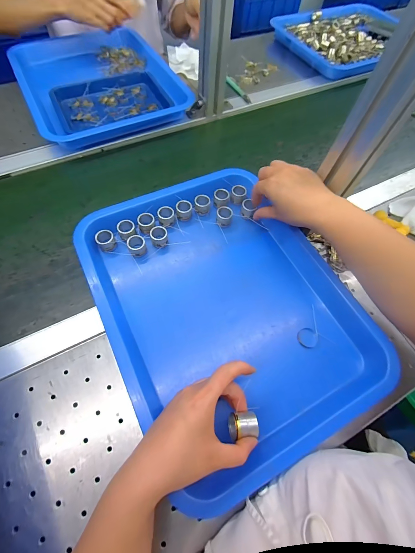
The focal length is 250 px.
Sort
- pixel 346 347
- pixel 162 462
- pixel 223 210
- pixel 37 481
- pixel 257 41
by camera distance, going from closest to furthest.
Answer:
pixel 162 462 < pixel 37 481 < pixel 346 347 < pixel 223 210 < pixel 257 41

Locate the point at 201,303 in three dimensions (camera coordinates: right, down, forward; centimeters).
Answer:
(-0.9, 3.8, 34.9)

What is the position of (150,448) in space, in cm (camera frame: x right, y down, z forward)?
(-4.9, 14.7, 21.6)

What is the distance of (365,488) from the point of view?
0.202 m

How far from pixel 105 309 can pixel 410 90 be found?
371mm

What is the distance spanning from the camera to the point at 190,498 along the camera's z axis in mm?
235

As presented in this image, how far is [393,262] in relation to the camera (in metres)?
0.277

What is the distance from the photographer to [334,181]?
320 mm

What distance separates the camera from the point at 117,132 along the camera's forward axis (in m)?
0.498

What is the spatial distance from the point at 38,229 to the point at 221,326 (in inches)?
12.61

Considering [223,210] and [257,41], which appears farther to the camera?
[257,41]

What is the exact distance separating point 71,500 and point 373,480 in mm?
285

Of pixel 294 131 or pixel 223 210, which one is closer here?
pixel 223 210

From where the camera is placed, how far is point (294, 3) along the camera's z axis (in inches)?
60.42

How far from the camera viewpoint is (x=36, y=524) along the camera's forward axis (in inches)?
9.71

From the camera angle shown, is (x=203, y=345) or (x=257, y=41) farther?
(x=257, y=41)

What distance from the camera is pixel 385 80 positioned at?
9.08 inches

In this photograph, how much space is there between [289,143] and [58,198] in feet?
1.496

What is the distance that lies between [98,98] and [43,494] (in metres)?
0.648

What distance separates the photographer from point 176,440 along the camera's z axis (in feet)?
0.696

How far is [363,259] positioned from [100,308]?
1.038ft

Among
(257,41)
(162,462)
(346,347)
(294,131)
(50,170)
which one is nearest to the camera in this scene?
(162,462)

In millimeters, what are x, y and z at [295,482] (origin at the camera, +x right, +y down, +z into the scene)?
(82, 192, 236)
